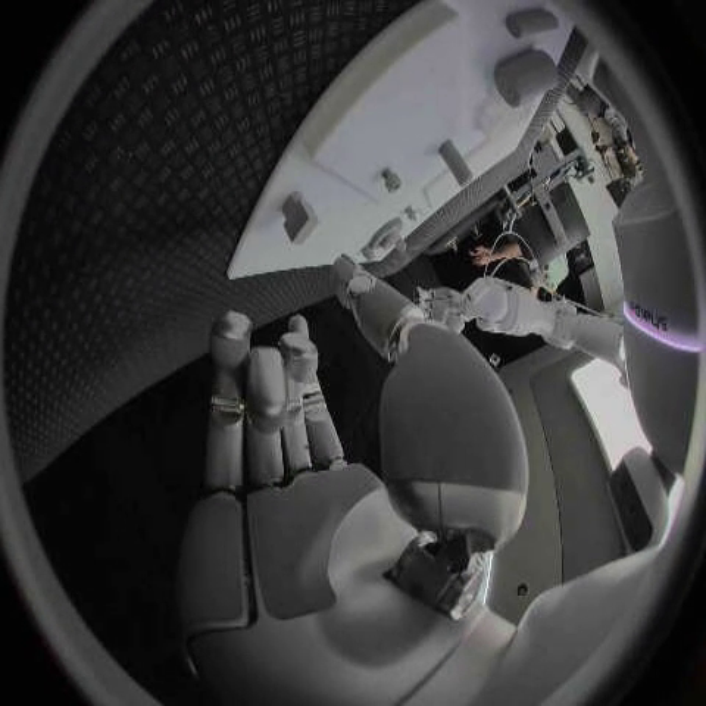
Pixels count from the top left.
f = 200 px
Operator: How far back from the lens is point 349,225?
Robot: 217 mm.
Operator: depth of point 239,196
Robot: 96 mm.
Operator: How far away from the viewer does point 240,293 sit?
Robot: 194 mm.
